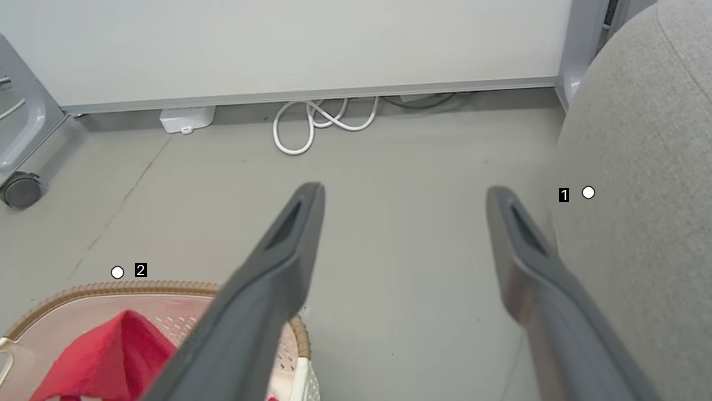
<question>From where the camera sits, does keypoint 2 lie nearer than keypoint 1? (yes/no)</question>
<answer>no</answer>
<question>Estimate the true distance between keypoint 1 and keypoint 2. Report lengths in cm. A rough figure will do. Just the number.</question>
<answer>63</answer>
